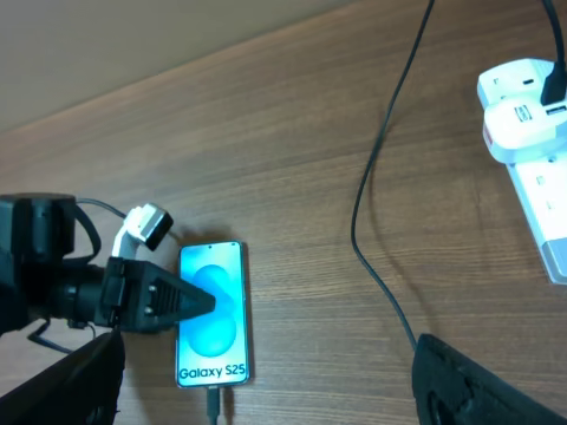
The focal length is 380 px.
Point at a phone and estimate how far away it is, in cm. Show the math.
Location: (213, 335)
Edge pixels: (206, 244), (213, 385)
Size in pixels = sqrt((213 - 206)^2 + (385 - 244)^2) = 141 px
Real size ≈ 14.4 cm
Distance = focal length * real size / size in pixels = 380 * 14.4 / 141 = 38.8 cm
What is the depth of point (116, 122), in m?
0.61
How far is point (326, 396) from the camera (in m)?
0.33
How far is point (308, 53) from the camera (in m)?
0.50
